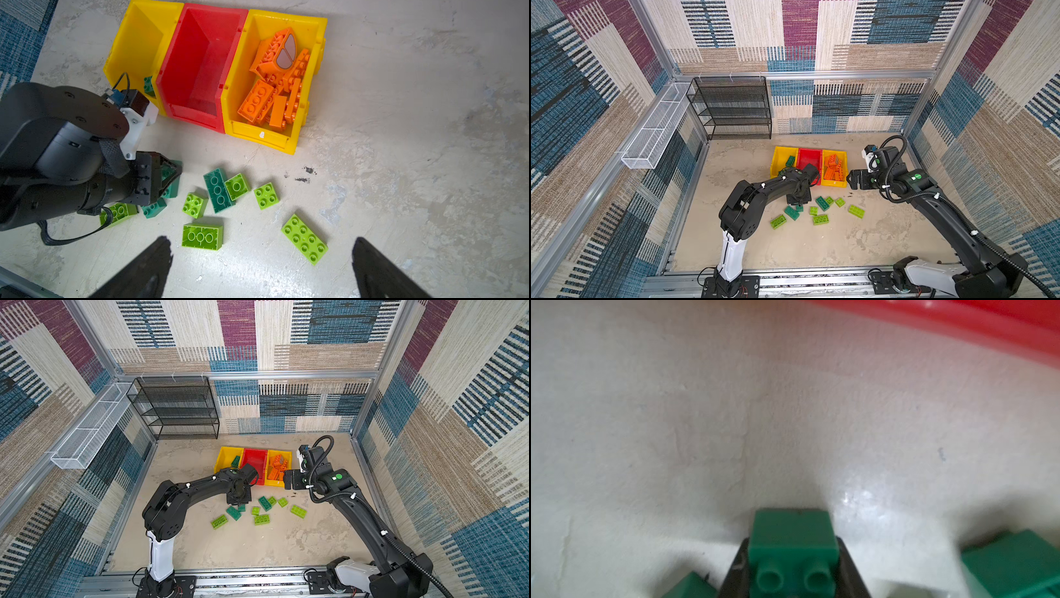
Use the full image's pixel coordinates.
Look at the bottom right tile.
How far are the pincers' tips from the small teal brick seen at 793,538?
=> around 2cm
